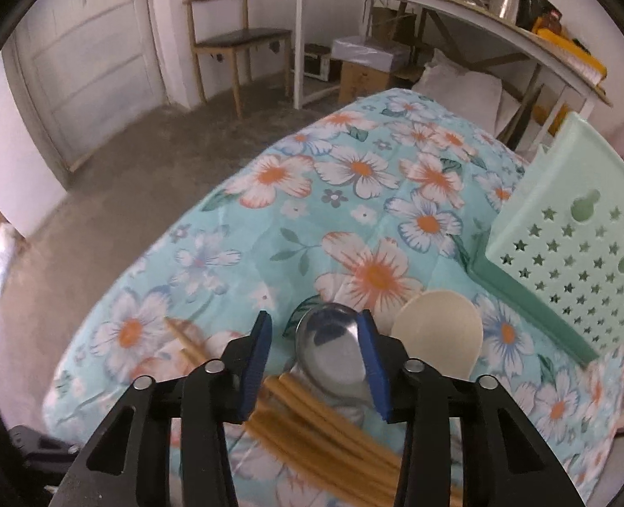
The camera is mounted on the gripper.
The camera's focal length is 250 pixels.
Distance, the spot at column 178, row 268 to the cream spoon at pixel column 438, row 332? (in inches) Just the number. 6.3
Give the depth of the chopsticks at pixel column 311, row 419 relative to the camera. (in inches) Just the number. 4.1
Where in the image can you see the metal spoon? column 331, row 357
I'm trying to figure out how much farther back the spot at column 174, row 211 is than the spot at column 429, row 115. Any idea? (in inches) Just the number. 19.9
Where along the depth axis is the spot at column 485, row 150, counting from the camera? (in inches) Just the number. 10.0
